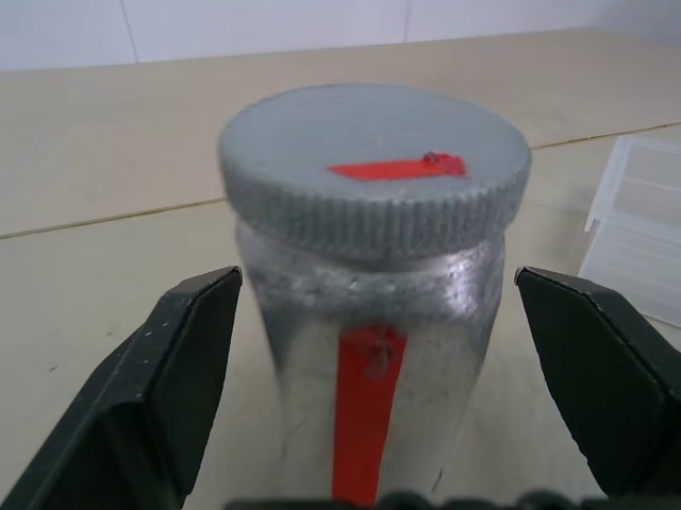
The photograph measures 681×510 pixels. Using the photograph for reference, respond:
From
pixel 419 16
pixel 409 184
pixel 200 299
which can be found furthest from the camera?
pixel 419 16

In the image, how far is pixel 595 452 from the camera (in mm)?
71

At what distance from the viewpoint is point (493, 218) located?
6.1 centimetres

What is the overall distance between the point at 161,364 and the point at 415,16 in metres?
0.74

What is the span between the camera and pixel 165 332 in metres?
0.07

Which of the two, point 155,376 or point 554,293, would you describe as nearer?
point 155,376

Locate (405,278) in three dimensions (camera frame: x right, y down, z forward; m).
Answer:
(0.010, 0.003, 0.063)

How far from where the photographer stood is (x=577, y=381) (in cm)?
7.6

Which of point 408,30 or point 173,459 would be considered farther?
point 408,30

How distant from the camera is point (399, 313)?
6.5cm

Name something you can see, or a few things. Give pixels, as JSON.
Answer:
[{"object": "jar", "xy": [368, 351]}]

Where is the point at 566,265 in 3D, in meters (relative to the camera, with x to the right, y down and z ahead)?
(0.115, 0.005, 0.214)

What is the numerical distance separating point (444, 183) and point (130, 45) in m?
0.64

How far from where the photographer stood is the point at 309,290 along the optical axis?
64 mm

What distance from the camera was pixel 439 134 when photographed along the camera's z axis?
0.214ft

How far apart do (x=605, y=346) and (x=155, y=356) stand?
7.2 centimetres

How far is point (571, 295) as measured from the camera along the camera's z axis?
79 mm

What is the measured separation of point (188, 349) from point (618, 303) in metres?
0.07
